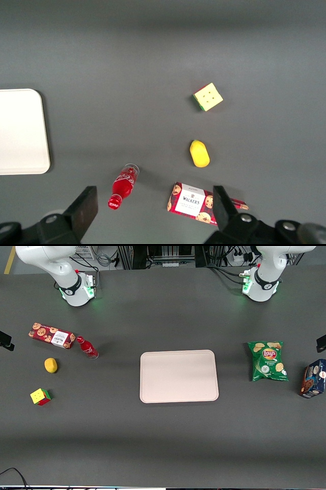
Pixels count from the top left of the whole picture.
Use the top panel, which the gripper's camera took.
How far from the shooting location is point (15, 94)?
0.587m

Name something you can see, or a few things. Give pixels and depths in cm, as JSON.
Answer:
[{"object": "tray", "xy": [20, 132], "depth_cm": 60.4}, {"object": "coke bottle", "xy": [122, 187], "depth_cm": 49.6}]

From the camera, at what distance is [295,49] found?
0.562 m

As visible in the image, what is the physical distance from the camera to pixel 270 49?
1.845 feet

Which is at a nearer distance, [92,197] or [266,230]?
[266,230]

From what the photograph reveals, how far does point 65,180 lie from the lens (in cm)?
62.8

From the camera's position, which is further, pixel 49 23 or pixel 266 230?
pixel 49 23

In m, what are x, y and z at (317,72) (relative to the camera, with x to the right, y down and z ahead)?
(0.447, -0.148, 0.570)

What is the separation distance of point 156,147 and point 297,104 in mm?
445

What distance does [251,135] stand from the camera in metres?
0.600

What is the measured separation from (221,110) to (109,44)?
0.381 meters

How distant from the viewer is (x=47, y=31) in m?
0.562

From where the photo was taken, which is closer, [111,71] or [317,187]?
[111,71]

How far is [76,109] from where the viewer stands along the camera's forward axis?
1.948 ft

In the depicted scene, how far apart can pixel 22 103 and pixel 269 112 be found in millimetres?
749

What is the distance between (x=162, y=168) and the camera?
2.030 ft

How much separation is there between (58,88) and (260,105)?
0.611 meters

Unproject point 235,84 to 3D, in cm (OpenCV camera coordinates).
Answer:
(20.7, -11.1, 57.8)
